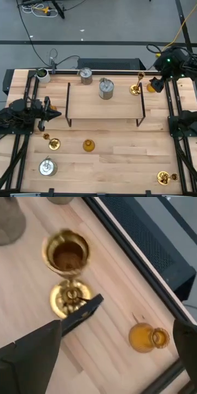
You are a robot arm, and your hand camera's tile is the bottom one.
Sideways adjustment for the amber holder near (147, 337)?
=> 8.1 cm to the right, more or less.
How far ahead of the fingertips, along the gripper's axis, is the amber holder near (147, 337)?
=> 21.0 cm ahead.
